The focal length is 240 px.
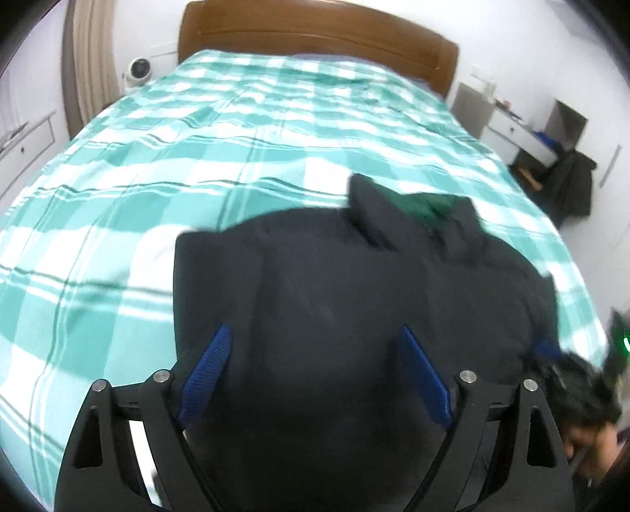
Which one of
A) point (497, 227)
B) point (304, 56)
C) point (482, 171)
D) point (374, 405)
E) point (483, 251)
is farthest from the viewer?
point (304, 56)

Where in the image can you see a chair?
[571,185]

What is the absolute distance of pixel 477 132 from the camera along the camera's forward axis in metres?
1.182

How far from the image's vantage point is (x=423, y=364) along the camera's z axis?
88 mm

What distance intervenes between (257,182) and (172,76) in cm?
107.8

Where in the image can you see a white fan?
(138, 70)

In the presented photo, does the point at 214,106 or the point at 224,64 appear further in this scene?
the point at 224,64

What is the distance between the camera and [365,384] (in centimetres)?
13.8

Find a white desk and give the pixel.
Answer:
(523, 134)

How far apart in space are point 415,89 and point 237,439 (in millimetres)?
1508

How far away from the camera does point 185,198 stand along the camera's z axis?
0.911 ft

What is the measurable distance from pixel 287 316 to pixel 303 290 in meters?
0.026

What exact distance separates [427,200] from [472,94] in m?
1.674

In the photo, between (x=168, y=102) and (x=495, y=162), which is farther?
(x=495, y=162)

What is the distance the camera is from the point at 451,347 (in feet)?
0.545

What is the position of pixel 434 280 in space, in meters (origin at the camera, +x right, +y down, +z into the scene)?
(0.119, 0.018, 0.216)

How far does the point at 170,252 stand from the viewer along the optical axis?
223mm

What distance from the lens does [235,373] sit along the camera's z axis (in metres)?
0.135

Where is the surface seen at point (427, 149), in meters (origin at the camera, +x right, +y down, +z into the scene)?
(0.329, -0.317, 0.589)

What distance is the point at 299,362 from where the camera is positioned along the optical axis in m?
0.145
